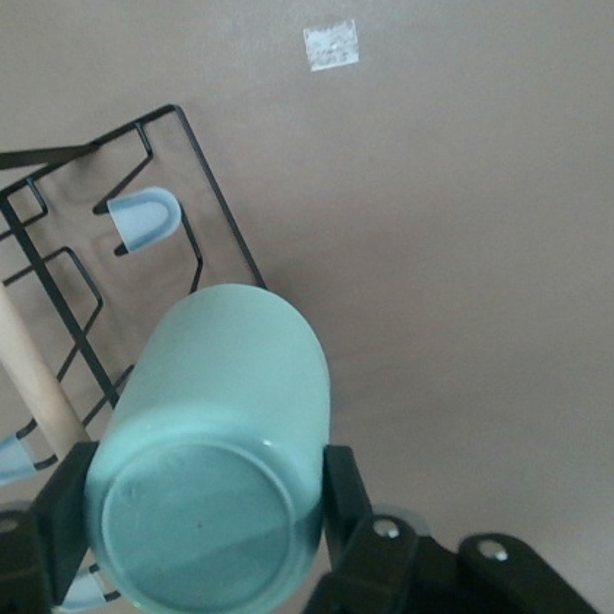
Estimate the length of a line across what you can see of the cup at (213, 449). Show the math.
Actual size ≈ 5.2 cm
Edge pixels: (100, 440), (321, 458)
Size in pixels = √((321 - 100)² + (458 - 440)²) = 222 px
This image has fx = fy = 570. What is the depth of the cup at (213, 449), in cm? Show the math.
Depth = focal length · actual size / size in pixels = 570 · 5.2 / 222 = 13.4 cm
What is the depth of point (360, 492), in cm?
12.9
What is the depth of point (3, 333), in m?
0.190
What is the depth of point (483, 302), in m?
0.358
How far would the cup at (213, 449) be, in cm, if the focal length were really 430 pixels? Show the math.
Depth = focal length · actual size / size in pixels = 430 · 5.2 / 222 = 10.1 cm
